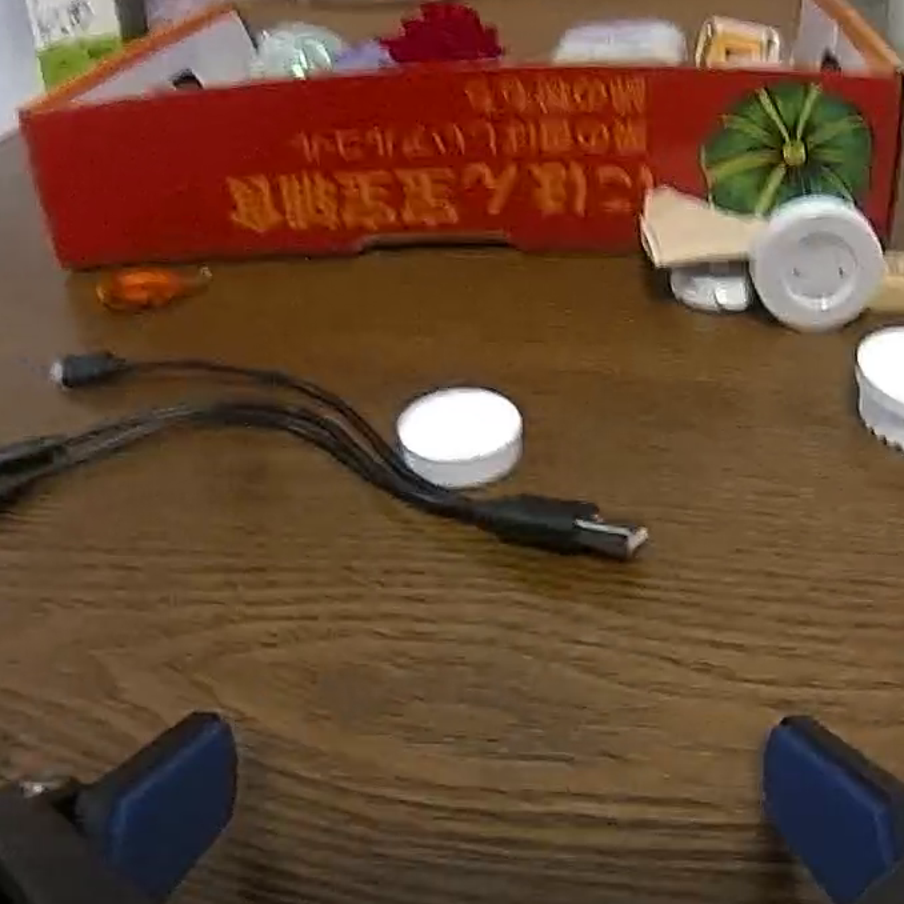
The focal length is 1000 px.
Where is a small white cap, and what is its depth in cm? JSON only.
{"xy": [460, 439], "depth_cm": 24.2}
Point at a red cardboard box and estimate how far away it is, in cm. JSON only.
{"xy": [156, 162], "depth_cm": 34.1}
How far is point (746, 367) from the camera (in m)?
0.282
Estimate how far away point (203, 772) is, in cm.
12.1
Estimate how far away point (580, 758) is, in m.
0.177
